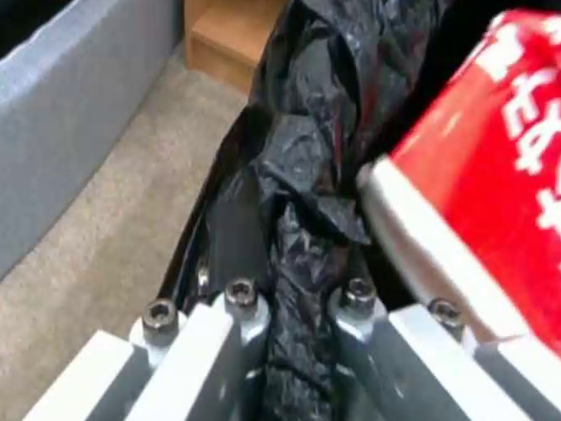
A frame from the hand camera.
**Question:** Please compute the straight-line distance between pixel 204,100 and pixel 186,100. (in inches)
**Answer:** Close to 1.3 in.

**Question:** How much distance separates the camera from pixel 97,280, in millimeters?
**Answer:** I'd say 519 mm.

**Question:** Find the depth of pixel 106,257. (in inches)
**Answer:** Estimated at 21.2 in.

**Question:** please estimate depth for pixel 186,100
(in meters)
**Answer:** It's roughly 0.714 m from the lens.

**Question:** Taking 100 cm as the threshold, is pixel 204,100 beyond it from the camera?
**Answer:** no

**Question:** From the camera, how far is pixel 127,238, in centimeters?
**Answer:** Somewhere near 55.8 cm.

